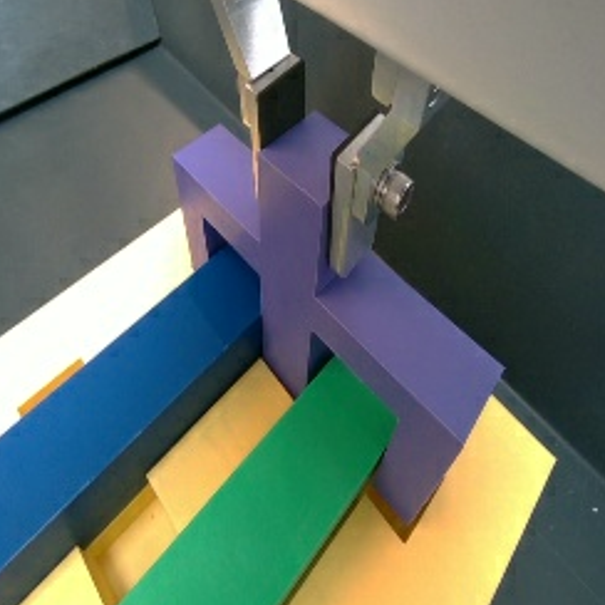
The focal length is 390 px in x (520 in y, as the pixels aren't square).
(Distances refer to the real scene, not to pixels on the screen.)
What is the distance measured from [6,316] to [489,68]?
12.30 inches

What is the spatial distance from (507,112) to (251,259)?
0.12 meters

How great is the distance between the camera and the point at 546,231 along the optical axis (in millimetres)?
235

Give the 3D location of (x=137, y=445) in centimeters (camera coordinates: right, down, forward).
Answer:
(-6.8, 4.4, 15.8)

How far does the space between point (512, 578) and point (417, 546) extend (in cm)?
9.0

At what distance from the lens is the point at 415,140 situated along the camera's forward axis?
272 millimetres

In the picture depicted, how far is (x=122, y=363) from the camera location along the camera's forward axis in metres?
0.17

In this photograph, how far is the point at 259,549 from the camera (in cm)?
14.1

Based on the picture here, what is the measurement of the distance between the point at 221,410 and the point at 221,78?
281 mm

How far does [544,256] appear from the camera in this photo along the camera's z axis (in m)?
0.24

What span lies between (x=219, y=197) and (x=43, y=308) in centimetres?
11.9

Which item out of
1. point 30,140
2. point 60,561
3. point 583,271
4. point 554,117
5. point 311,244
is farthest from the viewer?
point 30,140

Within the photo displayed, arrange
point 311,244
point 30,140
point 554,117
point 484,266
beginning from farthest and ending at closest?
point 30,140
point 484,266
point 311,244
point 554,117

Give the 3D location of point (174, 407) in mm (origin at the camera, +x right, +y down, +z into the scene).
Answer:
(-55, 34, 166)

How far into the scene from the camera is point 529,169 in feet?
0.76

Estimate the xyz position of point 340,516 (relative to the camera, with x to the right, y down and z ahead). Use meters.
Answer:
(0.015, 0.063, 0.152)

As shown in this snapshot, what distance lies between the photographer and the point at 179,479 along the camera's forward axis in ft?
0.57

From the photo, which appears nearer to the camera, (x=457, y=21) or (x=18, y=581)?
(x=457, y=21)

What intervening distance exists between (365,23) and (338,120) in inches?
9.43

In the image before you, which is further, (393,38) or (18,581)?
(18,581)

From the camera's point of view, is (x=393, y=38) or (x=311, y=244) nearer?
(x=393, y=38)

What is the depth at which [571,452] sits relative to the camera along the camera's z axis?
0.26 meters

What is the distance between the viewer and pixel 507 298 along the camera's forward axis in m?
0.26
